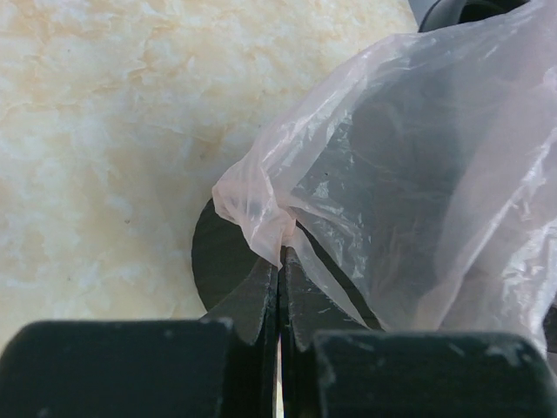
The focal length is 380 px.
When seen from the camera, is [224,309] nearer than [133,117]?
Yes

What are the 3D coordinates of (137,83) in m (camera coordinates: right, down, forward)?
(-0.135, -0.120, 0.356)

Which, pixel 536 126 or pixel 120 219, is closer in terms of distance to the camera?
pixel 536 126

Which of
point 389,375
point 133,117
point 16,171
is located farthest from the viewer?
point 133,117

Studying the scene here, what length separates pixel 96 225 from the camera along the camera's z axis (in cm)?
30.7

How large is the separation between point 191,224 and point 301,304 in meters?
0.281

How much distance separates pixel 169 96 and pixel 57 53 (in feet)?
0.325

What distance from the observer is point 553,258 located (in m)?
0.173

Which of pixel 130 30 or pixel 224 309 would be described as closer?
pixel 224 309

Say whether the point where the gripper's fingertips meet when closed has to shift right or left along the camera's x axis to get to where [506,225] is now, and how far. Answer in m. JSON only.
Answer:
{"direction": "right", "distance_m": 0.107}

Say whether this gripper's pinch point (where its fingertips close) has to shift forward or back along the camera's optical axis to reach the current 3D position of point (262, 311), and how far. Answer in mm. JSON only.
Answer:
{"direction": "back", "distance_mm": 64}

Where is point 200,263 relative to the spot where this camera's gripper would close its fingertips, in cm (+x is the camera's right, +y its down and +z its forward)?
(-7.0, 2.9, 18.8)

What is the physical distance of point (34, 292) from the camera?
272mm

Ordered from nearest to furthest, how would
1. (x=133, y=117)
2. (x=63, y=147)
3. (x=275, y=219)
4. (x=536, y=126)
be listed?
(x=275, y=219), (x=536, y=126), (x=63, y=147), (x=133, y=117)

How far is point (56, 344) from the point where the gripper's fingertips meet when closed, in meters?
0.119

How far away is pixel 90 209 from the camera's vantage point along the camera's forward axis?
0.307 meters

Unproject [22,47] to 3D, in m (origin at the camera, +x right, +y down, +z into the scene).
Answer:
(-0.209, -0.132, 0.304)

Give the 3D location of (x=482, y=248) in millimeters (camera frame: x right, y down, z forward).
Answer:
(95, 18, 174)

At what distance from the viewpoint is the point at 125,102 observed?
1.132 feet

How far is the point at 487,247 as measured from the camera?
17.4 centimetres

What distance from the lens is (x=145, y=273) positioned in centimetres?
32.1

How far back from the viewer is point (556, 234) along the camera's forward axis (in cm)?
17.6

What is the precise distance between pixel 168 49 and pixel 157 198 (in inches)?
6.30

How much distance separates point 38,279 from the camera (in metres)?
0.275

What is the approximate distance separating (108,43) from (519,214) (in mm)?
359

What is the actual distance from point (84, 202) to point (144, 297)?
0.302 ft

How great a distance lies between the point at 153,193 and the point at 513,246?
0.280m
